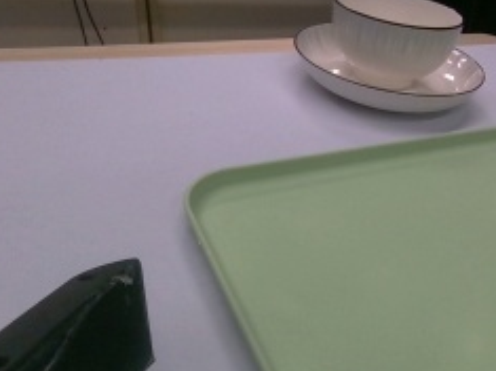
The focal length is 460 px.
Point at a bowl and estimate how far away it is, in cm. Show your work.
Location: (397, 28)
Edge pixels: (335, 31), (450, 50)
Span in pixels = sqrt((450 - 335)**2 + (50 - 31)**2) = 117 px
True span ~ 9.7 cm
Depth = focal length * true span / span in pixels = 460 * 9.7 / 117 = 38.1 cm
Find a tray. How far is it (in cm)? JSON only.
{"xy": [404, 251], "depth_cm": 25.5}
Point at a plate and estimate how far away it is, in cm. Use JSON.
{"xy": [454, 72], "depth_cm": 45.2}
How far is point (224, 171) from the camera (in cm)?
27.1
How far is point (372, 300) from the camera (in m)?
0.225
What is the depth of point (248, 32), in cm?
159.3
